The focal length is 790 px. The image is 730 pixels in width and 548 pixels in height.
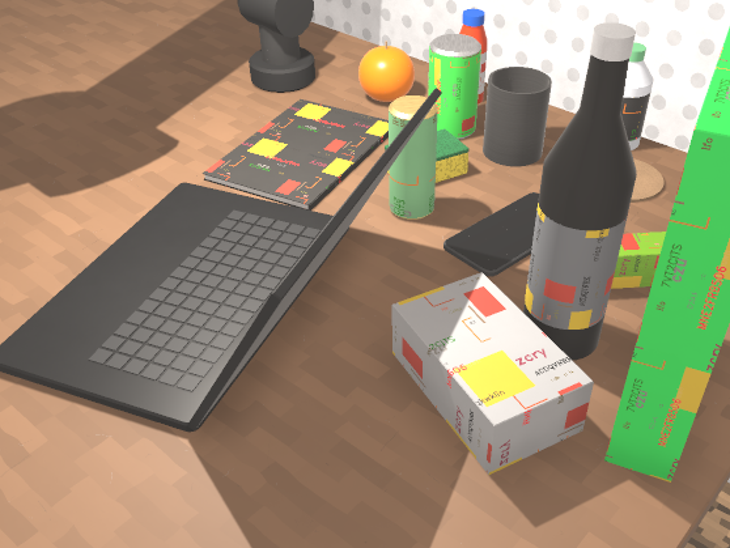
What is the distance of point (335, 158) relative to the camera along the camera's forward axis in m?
1.019

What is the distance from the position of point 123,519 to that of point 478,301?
34.8cm

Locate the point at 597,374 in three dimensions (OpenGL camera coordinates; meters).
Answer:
(0.215, -0.093, -0.720)

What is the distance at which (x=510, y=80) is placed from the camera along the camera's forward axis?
1.020 meters

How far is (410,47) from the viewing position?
1579 millimetres

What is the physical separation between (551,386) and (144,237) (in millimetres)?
491

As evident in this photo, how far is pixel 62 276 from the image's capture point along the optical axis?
859 millimetres

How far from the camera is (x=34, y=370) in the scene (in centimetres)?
73.1

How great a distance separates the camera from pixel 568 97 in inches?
54.40

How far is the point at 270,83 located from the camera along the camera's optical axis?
118.1 cm

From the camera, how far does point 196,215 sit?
3.026 feet

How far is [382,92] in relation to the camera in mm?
1123

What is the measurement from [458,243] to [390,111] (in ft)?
0.524

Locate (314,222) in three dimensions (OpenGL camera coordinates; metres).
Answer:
(-0.057, 0.057, -0.904)

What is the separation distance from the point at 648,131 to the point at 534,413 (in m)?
0.844

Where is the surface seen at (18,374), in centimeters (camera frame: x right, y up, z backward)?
(-31.5, -9.2, -73.5)
